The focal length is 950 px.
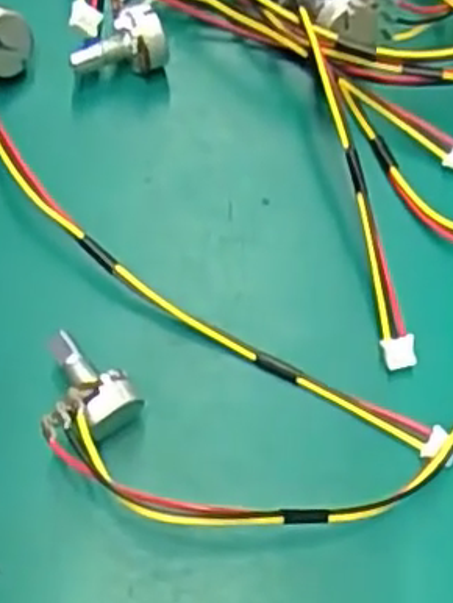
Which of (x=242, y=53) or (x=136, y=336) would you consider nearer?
(x=136, y=336)

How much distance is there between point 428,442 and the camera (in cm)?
21.1

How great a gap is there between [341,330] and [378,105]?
0.061 m

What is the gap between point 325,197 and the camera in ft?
0.802

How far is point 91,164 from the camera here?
243 millimetres

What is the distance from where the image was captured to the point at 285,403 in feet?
0.718

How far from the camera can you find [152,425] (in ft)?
0.714

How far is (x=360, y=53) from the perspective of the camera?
24.0cm

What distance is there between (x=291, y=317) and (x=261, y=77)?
2.91 inches

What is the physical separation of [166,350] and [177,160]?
0.052 metres

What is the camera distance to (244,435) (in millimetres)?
217

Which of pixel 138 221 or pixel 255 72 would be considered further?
pixel 255 72

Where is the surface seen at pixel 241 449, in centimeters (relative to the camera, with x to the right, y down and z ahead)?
(0.3, 3.4, 21.6)

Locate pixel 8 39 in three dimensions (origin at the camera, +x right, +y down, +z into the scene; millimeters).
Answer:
(-55, -66, 245)

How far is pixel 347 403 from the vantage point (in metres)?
0.217

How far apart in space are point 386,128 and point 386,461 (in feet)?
0.288

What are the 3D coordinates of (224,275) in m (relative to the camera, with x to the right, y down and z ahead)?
(0.000, -0.006, 0.232)

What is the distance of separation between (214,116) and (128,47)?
28 mm

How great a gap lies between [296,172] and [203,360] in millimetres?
57

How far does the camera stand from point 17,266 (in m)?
0.243

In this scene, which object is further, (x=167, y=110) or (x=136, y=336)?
(x=167, y=110)
